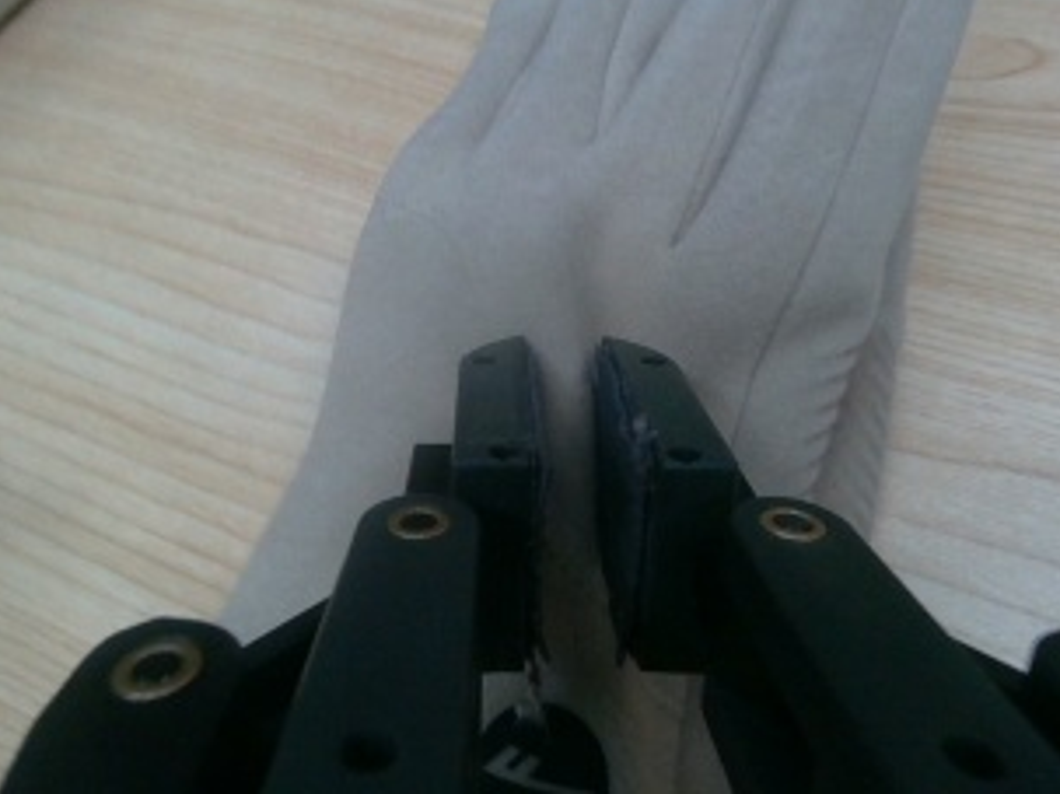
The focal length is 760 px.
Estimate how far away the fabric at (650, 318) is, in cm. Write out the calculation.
Actual span ≈ 9.7 cm
Opposite edges: (372, 218), (885, 404)
Span in the image = √((885 − 372)² + (404 − 218)²) = 546 px
Depth = focal length × actual span ÷ span in the image = 760 × 9.7 ÷ 546 = 13.5 cm
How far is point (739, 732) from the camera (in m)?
0.07
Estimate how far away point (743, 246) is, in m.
0.12
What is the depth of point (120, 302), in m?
0.17
